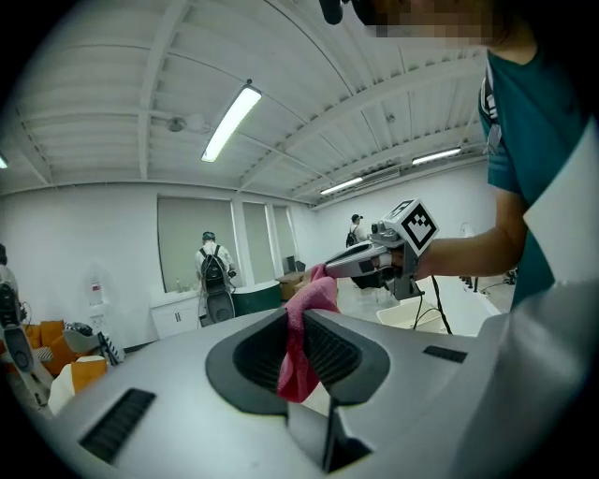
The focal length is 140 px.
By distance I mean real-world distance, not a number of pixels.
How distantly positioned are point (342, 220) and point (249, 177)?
12.022 feet

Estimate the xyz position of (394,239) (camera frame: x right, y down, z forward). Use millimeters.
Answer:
(156, 2, 204)

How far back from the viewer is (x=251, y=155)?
7.579 ft

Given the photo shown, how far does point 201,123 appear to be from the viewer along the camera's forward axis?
3.529 ft

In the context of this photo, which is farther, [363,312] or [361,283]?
[363,312]

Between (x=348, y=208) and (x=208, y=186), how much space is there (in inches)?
176.14

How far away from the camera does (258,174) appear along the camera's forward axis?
2.632m

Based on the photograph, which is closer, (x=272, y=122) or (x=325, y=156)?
(x=272, y=122)

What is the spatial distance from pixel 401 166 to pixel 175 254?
6132 millimetres

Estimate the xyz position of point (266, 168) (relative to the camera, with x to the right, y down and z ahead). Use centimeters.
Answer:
(-61.5, -133.5, 249.8)

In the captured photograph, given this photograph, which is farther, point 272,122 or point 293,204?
point 293,204

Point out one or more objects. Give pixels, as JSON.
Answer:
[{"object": "towel", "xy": [299, 346]}]

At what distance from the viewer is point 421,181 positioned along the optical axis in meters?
3.380

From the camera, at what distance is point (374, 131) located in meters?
2.030

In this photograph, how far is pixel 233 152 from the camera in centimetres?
207.9

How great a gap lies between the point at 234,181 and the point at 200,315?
110.27 inches

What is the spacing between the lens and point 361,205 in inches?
184.20

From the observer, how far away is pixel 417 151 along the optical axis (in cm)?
253.4
